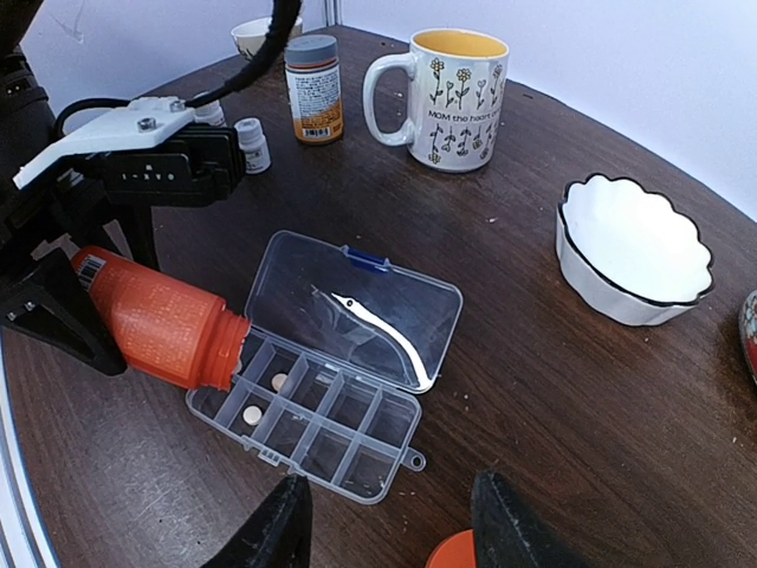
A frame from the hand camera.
Query: After a 90-degree counterclockwise rotation of the image, is the orange bottle at 174,330 positioned above or below the flowered mug?
(A) above (B) below
Result: (B) below
Query: Which side should I shove the white scalloped bowl at 632,255 from, right or left, so it slides out of the frame across the more distant side edge?
(A) left (B) right
Result: (B) right
Query: If someone who confuses left with right were asked to point at the object on the right here, which would they point at, the flowered mug or the orange bottle at 174,330?
(A) the flowered mug (B) the orange bottle
Result: (B) the orange bottle
Query: Dragging both straight at the camera, does the orange bottle at 174,330 reach it after the flowered mug?
(A) yes (B) no
Result: (B) no
Query: Which way does the white scalloped bowl at 632,255 travel if it's shoved inward, toward the photo's middle, left or right?
(A) left (B) right
Result: (A) left
Query: Would the lens need a longer focus distance for the flowered mug than for the orange bottle at 174,330?
(A) no (B) yes
Result: (B) yes
